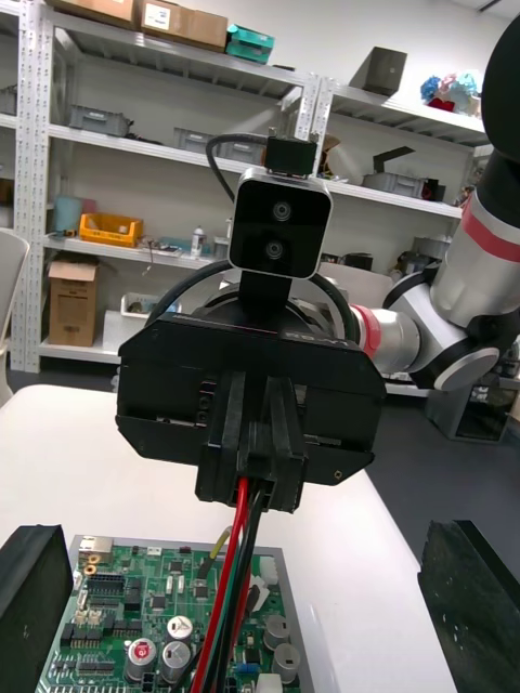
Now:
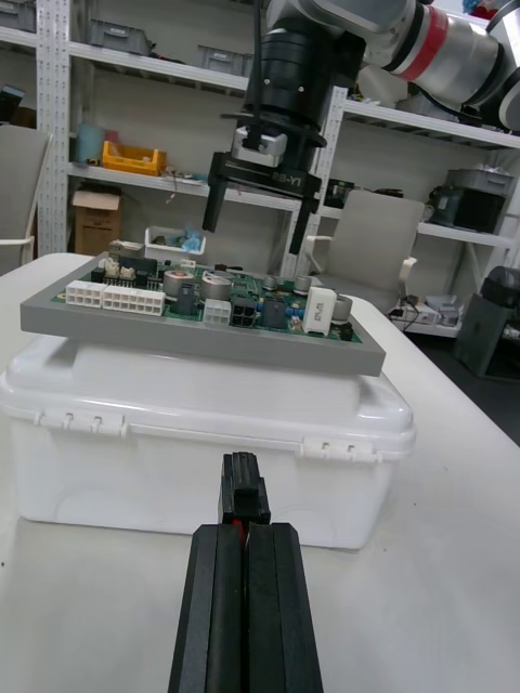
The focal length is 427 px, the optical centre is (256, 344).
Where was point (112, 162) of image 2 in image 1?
[88, 235]
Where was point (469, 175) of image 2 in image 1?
[433, 245]
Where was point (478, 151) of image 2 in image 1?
[441, 219]
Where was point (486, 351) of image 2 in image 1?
[456, 413]
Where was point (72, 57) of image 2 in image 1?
[51, 138]
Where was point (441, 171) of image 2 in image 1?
[408, 237]
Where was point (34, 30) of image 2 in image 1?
[14, 113]
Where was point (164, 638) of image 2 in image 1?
out of view
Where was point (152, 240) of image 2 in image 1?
[128, 308]
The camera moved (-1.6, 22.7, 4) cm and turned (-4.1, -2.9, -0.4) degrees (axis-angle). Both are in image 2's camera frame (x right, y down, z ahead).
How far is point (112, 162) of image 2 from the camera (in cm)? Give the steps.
Same point in image 1: (88, 235)
Lens distortion: small
Corrected for the turn = (88, 235) rotated by (4.1, 2.9, 0.4) degrees = (110, 203)
Shift in y = 203 − 162 = 41 px
Pixels from centre = 203 − 344 = -141 px
Depth = (focal length × move down − pixels from centre × move ahead) / shift = (427 × 22.7 − (-141) × 4) / 41 = (9692.9 − (-564)) / 41 = 10256.9 / 41 = 250.2 cm
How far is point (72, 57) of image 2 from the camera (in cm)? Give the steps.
Same point in image 1: (51, 138)
Lens distortion: too large to triangulate
Depth by eye ≈ 231.2 cm
